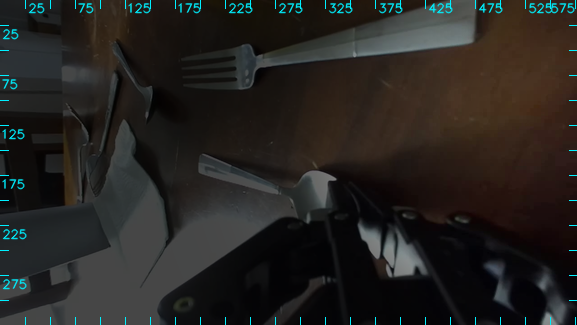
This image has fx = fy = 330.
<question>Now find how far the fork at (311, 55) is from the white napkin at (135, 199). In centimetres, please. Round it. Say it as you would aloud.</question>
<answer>Twenty-nine centimetres.</answer>
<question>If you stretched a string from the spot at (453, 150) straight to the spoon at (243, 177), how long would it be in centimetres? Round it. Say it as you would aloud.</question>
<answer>Fourteen centimetres.</answer>
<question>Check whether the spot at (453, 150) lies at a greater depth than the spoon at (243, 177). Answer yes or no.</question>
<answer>No.</answer>
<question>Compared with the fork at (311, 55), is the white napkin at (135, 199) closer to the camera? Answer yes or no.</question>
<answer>No.</answer>
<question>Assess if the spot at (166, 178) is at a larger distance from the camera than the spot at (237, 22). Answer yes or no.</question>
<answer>Yes.</answer>
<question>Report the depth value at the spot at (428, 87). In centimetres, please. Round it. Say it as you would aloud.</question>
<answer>Fourteen centimetres.</answer>
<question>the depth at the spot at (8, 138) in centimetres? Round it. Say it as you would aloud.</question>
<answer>Sixty-three centimetres.</answer>
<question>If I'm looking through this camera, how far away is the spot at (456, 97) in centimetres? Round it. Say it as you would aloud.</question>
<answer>Thirteen centimetres.</answer>
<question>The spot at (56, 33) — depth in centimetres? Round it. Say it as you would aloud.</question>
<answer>Two hundred forty-seven centimetres.</answer>
